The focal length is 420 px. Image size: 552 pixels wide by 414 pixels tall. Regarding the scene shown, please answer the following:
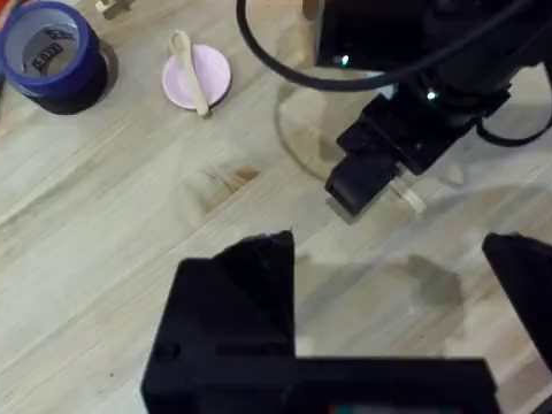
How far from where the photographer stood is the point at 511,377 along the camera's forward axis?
40.3 cm

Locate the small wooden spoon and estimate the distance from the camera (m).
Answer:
(192, 71), 0.486 m

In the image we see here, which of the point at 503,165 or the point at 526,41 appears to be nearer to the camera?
the point at 526,41

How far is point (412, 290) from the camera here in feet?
1.405

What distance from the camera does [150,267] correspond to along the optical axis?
0.459 metres

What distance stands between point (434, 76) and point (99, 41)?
37.6cm

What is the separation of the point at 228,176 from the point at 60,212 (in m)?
0.193

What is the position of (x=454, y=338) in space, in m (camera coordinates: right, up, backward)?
(0.181, -0.133, -0.415)

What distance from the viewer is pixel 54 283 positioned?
0.465 meters

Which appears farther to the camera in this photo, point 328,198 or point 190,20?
point 190,20

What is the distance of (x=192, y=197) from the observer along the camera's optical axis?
470 millimetres

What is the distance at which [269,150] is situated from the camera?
1.551 ft

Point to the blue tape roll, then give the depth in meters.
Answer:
(45,53), 0.504 meters

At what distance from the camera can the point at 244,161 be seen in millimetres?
473

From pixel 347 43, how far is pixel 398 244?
0.268 meters

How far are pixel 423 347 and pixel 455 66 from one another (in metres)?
0.292

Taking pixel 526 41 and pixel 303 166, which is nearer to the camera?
pixel 526 41

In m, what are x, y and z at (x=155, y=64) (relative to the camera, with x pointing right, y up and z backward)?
(-0.142, 0.169, -0.507)

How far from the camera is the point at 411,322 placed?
0.422 m
